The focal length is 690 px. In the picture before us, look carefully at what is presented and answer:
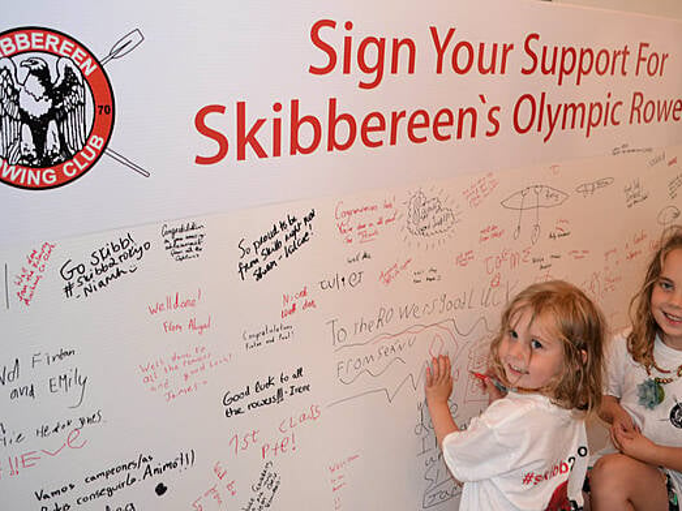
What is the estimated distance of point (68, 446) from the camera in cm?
117

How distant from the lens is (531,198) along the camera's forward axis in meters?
1.84

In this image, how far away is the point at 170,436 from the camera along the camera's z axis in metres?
1.29

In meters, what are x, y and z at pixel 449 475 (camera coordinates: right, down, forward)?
(0.30, 0.60, 1.86)

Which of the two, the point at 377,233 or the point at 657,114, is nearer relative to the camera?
the point at 377,233

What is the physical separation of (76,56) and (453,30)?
828 millimetres

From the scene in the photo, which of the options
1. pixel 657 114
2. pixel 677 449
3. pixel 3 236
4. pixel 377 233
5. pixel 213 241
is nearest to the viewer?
pixel 3 236

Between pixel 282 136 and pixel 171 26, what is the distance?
0.28 m

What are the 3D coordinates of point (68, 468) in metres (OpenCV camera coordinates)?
(-0.46, 0.36, 1.18)

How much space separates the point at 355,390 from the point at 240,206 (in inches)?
21.4

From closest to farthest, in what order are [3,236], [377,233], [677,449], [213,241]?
[3,236] < [213,241] < [377,233] < [677,449]

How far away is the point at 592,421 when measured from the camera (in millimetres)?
2331

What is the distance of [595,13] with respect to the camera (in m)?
1.85

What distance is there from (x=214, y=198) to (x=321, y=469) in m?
0.69

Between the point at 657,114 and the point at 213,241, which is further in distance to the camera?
the point at 657,114

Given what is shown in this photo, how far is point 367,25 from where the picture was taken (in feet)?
4.50

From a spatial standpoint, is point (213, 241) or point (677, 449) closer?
point (213, 241)

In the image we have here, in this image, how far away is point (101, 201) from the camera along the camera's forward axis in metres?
1.11

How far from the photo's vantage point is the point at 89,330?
115cm

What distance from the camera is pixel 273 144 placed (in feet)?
4.23

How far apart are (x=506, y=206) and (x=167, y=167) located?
946 mm

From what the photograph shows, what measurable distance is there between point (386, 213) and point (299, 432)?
0.51 metres

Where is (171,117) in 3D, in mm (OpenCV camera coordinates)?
(-280, -227, 1151)
